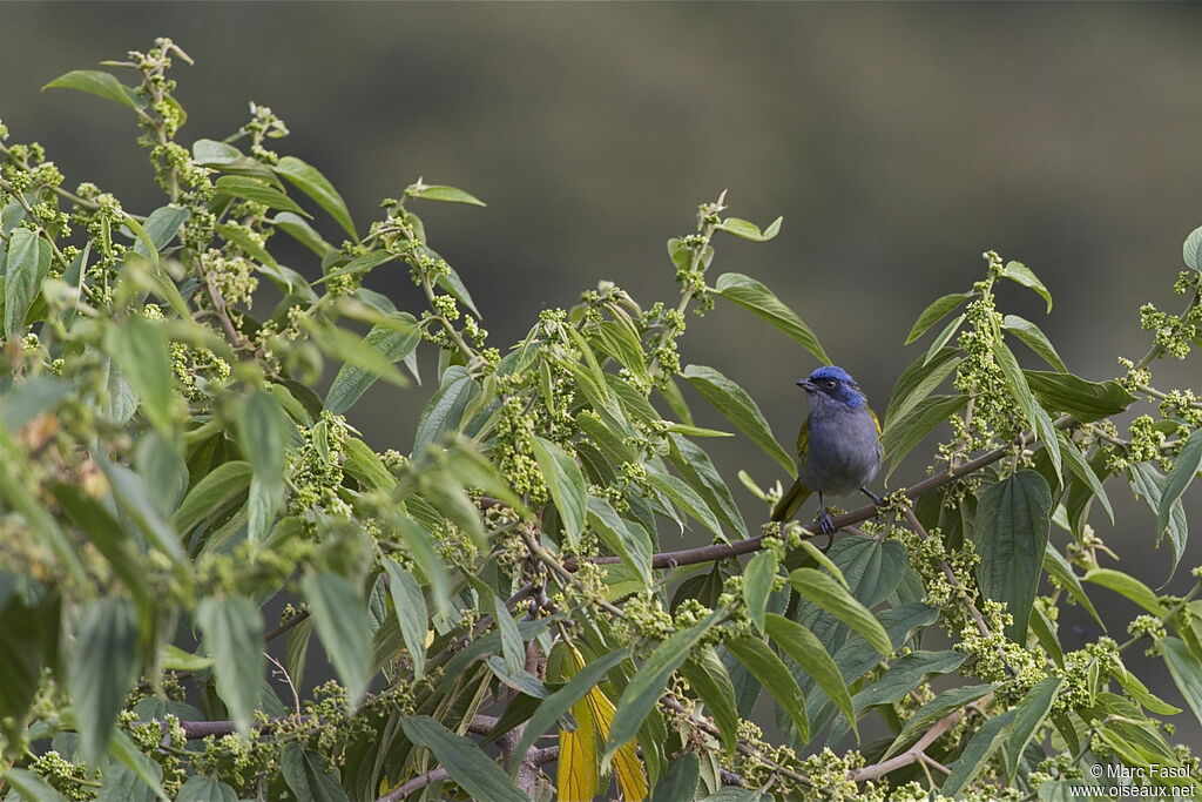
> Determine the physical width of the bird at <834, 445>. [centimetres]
Somewhere near 5.1 cm.
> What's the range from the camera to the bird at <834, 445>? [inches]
It's about 43.7 in away.
